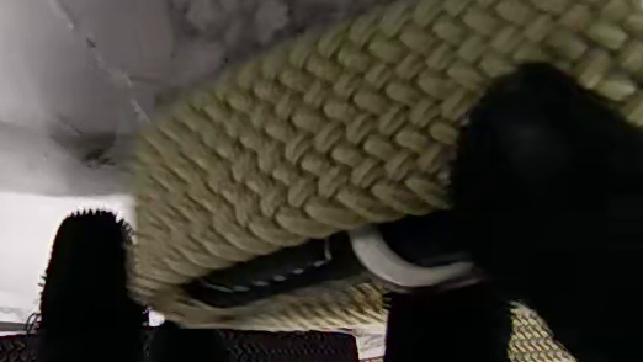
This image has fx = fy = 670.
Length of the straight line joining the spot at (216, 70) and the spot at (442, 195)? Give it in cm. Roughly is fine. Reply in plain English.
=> Somewhere around 4 centimetres.
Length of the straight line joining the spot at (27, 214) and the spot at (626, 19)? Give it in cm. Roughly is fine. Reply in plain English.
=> Somewhere around 13 centimetres.
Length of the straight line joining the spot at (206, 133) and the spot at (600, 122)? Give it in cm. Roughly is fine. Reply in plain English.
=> Somewhere around 5 centimetres.
